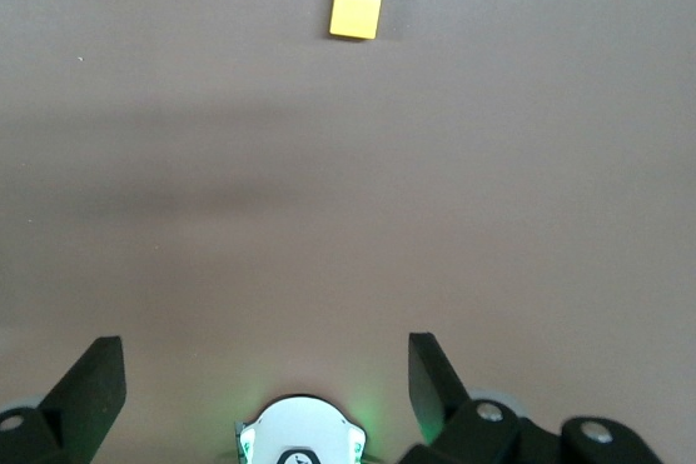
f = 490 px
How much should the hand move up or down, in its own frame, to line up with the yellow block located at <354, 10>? up: 186 millimetres
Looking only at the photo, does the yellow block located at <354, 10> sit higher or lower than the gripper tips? higher
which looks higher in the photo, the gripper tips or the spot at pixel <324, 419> the gripper tips
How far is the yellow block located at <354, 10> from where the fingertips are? 440 millimetres
